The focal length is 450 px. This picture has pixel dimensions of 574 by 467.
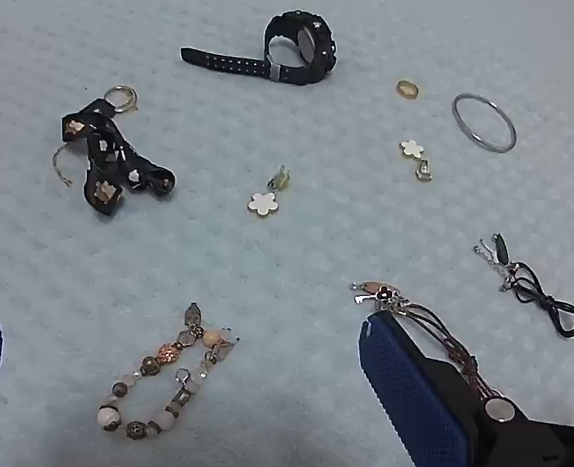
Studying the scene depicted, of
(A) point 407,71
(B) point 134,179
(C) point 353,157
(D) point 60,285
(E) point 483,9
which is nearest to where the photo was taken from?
(D) point 60,285

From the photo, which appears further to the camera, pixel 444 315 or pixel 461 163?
pixel 461 163

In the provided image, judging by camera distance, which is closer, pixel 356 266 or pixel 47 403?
pixel 47 403

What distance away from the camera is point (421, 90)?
15.61 inches

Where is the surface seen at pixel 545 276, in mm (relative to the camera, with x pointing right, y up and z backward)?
(206, -38, -309)

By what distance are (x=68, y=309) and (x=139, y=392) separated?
67mm

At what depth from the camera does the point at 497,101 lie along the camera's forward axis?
412mm

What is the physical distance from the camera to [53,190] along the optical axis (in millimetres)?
278

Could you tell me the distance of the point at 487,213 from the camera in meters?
0.33

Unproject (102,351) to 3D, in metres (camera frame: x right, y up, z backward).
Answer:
(-0.100, -0.069, -0.230)

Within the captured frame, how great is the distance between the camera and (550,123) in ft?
1.35

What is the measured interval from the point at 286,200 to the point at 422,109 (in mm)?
169

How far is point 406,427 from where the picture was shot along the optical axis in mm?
95

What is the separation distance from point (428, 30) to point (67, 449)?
51.5 centimetres

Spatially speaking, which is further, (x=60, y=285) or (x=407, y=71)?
(x=407, y=71)

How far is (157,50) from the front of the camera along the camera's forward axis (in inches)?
14.68

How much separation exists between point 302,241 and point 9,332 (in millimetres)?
192

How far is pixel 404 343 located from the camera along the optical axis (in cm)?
10.4

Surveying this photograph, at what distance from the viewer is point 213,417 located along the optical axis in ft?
0.73

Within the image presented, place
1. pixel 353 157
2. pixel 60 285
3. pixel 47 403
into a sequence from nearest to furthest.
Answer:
pixel 47 403 → pixel 60 285 → pixel 353 157

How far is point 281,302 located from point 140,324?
3.28 inches

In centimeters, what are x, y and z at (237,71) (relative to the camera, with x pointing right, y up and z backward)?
(-3.9, 13.8, -36.7)

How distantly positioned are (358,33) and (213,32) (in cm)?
15.1
